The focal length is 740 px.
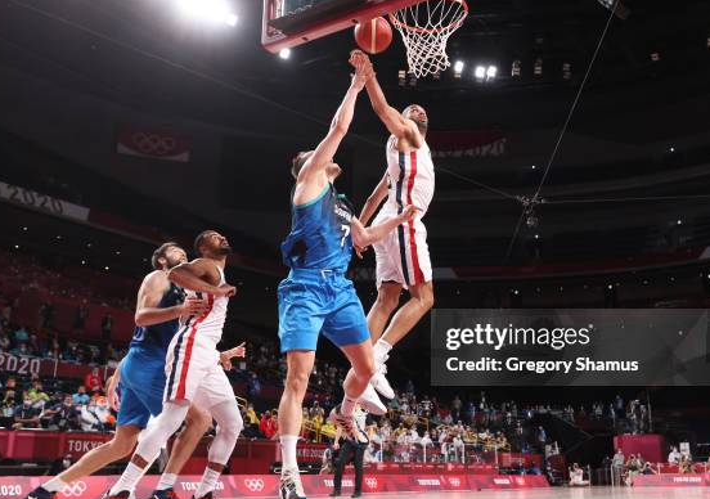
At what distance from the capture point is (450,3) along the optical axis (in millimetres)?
9968

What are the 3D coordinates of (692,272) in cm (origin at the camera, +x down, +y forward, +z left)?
(89, 2932, -1338)

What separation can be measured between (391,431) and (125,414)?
12327 mm

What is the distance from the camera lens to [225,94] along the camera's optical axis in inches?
1079

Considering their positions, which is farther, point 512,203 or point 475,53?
point 512,203

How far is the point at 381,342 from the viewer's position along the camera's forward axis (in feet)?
19.5

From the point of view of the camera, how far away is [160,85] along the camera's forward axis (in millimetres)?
26371

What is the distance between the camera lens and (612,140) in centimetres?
3024

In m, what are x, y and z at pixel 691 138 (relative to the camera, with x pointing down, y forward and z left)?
(-4.37, 29.10, -13.21)

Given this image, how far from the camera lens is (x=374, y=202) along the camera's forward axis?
6.28m

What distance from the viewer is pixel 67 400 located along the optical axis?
42.1 feet

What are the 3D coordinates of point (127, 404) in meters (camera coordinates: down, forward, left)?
(1.22, 5.86, 1.79)

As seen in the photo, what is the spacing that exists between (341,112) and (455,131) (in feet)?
84.9

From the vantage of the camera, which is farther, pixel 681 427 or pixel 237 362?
pixel 681 427

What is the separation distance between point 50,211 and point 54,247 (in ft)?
7.34

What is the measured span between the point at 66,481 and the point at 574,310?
23.3m

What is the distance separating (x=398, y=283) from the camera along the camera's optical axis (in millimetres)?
5969

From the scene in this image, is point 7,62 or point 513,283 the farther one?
point 513,283

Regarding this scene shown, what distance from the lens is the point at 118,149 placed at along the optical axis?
2649 centimetres

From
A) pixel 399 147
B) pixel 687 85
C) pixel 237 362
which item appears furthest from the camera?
pixel 687 85

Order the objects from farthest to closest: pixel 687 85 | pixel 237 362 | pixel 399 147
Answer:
pixel 687 85, pixel 237 362, pixel 399 147

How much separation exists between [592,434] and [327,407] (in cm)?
1000

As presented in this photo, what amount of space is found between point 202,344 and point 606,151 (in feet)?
91.6
